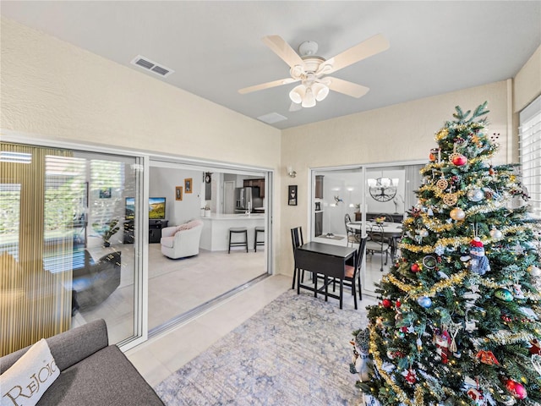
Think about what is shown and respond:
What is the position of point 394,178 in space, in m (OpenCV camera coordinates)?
(1.80, -0.36, 3.20)

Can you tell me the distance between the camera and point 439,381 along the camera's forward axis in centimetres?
117

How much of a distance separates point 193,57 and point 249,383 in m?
2.81

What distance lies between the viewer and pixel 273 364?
2002 millimetres

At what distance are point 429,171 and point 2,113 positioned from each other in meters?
2.86

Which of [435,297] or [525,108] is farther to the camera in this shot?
[525,108]

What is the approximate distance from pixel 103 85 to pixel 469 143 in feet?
9.19

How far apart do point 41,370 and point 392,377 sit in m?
1.98

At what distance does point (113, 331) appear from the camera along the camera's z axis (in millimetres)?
2186

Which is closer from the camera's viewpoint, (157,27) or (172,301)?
(157,27)

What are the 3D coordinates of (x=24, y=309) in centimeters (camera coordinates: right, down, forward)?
(-187, 81, 167)

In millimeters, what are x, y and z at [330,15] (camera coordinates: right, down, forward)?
(395, -1242, 1459)

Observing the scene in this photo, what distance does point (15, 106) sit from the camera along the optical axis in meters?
1.54

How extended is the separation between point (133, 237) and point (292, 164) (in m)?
2.72

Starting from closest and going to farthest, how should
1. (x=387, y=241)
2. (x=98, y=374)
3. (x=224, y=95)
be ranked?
(x=98, y=374)
(x=224, y=95)
(x=387, y=241)

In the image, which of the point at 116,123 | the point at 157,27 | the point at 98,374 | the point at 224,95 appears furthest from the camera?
the point at 224,95

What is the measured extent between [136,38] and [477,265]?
8.79 ft

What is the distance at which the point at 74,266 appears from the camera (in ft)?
6.25

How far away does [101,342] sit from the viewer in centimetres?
158

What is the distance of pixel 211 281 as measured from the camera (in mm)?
3777

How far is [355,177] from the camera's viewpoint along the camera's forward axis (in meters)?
3.53

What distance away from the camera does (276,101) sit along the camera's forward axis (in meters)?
2.87

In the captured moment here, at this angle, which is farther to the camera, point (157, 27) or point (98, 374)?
point (157, 27)
